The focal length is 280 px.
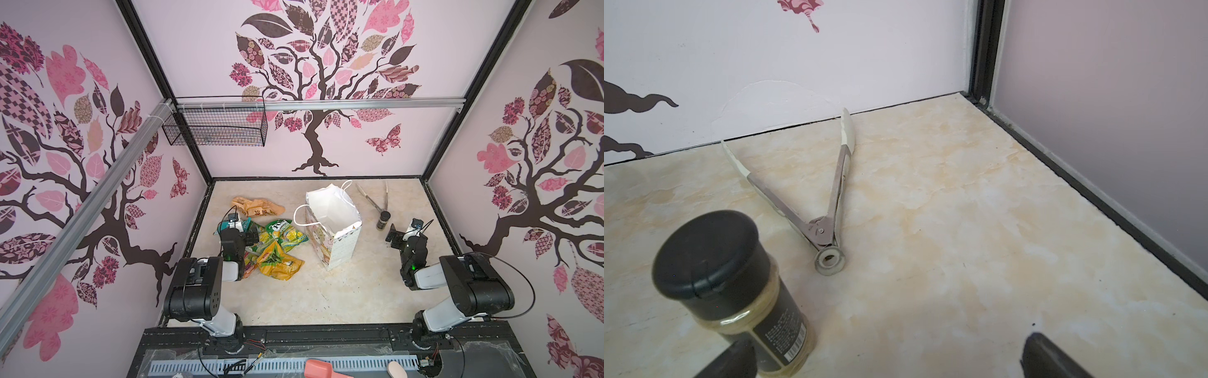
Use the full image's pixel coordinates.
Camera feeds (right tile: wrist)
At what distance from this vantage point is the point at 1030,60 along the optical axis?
39.8 cm

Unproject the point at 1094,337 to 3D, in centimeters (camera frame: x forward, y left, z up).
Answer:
(18.6, -12.1, -8.9)

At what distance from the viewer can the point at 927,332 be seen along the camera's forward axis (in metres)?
0.190

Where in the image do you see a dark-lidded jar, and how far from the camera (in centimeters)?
(731, 282), 10.8 centimeters

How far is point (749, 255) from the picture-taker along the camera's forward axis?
11.3 cm

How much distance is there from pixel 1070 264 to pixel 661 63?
1.765 ft

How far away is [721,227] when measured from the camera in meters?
0.121

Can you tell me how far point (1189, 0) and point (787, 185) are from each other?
1.266 ft

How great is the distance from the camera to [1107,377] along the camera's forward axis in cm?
17.0

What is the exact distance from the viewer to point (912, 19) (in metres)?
0.444

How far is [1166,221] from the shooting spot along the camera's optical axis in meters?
0.281

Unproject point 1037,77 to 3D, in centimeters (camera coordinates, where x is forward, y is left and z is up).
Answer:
(39.5, -18.0, 14.4)

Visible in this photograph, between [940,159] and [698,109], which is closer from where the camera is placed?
[940,159]

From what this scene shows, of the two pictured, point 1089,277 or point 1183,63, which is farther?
point 1183,63

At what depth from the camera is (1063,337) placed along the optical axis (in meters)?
0.186

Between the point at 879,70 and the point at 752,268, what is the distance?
41.4 centimetres

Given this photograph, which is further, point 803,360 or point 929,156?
point 929,156

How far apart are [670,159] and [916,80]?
1.294 ft
